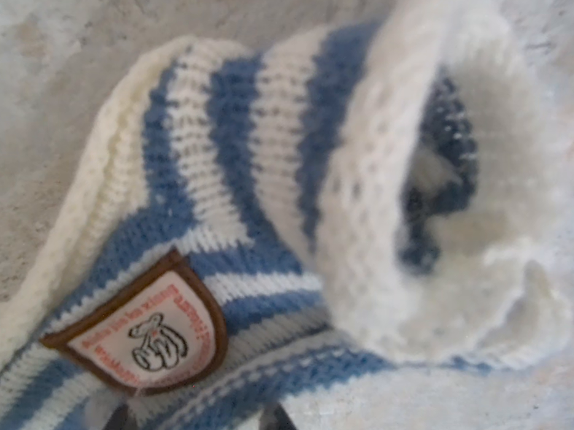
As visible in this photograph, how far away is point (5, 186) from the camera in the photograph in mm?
79

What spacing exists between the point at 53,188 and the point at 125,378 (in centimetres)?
4.3

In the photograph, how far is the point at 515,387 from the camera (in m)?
0.139

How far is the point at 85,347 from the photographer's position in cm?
8.0

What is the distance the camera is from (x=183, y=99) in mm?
60

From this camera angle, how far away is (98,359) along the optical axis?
83mm

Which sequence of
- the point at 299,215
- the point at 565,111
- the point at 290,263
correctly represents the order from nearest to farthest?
1. the point at 299,215
2. the point at 290,263
3. the point at 565,111

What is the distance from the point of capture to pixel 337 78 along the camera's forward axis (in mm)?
53

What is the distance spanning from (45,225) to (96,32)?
42mm

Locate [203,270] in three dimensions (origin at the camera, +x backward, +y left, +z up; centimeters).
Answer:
(-8.1, 1.7, -1.1)

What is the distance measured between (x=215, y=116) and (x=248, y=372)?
0.184ft

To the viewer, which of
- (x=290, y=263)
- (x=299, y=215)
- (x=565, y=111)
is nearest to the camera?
(x=299, y=215)

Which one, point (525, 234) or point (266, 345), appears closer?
point (525, 234)

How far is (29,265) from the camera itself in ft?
0.291

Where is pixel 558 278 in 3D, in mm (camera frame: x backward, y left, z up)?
(-122, -65, -14)

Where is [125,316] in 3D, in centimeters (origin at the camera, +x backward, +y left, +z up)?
(-7.9, 3.3, -1.9)

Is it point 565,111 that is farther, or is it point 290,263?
point 565,111

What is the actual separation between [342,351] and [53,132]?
2.89 inches

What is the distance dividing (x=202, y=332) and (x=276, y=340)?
0.65 inches

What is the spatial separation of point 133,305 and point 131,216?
0.062 ft

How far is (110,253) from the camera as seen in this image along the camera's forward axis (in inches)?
2.86

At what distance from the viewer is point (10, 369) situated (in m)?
0.081
